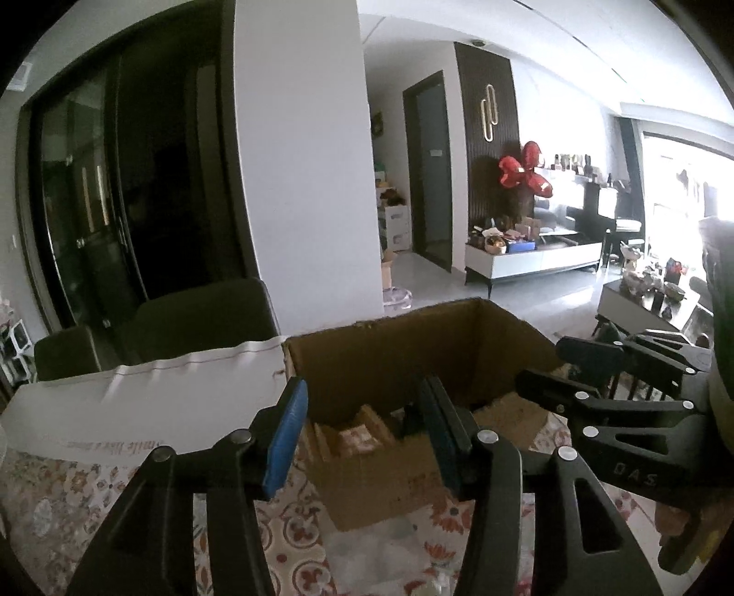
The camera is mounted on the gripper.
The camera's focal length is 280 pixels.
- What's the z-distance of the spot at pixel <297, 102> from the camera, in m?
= 0.954
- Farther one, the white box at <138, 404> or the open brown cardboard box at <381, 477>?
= white box
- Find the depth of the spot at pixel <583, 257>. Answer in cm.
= 239.8
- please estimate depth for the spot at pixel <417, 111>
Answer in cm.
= 265.0
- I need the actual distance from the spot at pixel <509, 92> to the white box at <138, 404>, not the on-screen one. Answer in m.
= 3.182
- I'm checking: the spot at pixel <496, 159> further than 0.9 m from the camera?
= Yes
